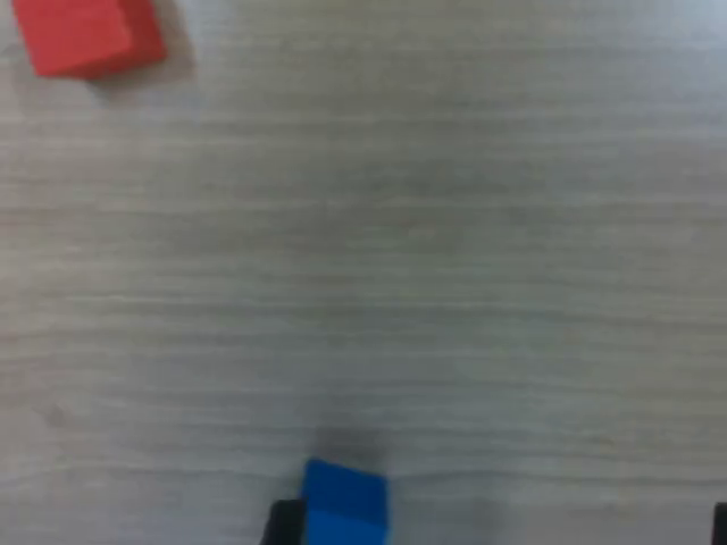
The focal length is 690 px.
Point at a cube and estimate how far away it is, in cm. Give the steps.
Position in the image: (76, 39)
Opposite edges: (24, 39), (161, 39)
Size in pixels = 161 - 24 = 137 px
Actual size ~ 3.3 cm
Depth = focal length * actual size / size in pixels = 690 * 3.3 / 137 = 16.6 cm
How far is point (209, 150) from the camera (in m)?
0.194
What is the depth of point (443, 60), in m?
0.186
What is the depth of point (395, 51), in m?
0.185
